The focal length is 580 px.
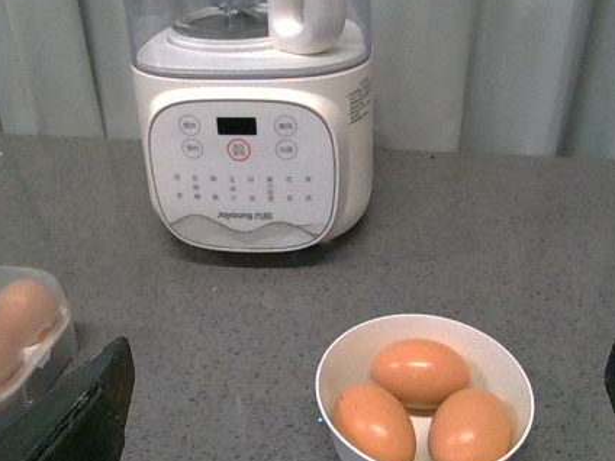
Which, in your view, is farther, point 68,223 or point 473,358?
point 68,223

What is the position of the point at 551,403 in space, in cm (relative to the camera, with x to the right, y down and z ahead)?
(15.6, 11.0, 36.6)

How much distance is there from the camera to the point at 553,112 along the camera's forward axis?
0.68 metres

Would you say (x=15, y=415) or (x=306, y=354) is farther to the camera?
(x=306, y=354)

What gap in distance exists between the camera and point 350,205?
48.9 cm

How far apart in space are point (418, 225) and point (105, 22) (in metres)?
0.45

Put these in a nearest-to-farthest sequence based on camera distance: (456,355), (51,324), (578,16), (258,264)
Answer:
(456,355), (51,324), (258,264), (578,16)

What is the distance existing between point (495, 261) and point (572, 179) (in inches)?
8.16

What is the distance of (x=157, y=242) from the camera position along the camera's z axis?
543mm

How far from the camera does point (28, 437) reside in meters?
0.07

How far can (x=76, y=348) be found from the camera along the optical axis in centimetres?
41.5

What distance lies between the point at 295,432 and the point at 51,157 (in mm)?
537

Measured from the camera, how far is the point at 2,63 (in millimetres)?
736

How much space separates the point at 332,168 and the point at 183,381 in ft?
0.62

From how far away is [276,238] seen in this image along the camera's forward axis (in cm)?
47.6

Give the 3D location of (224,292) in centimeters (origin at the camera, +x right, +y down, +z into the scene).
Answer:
(-6.8, 5.1, 47.6)

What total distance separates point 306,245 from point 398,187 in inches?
7.59

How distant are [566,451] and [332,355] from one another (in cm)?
14.7

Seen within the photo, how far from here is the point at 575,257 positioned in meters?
0.51

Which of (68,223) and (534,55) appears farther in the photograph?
(534,55)

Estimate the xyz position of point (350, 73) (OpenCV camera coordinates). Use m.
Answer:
(0.032, -0.119, 0.435)

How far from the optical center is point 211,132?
1.419ft

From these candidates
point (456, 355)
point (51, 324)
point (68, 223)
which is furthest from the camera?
point (68, 223)
